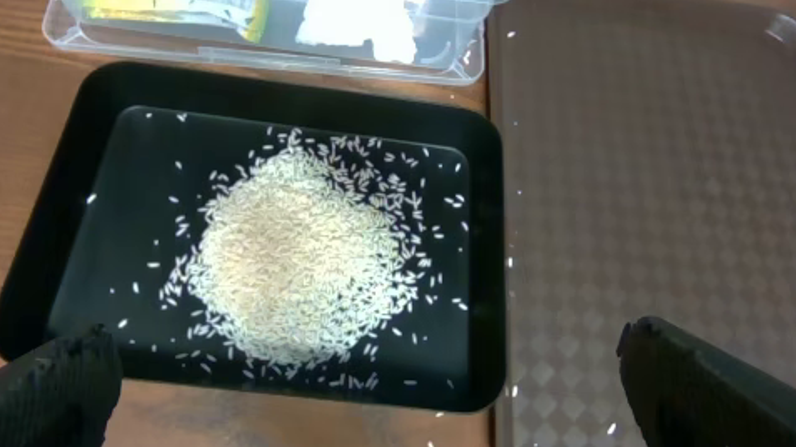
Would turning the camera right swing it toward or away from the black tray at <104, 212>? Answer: Away from.
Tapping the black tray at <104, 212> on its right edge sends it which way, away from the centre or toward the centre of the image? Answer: Away from the centre.
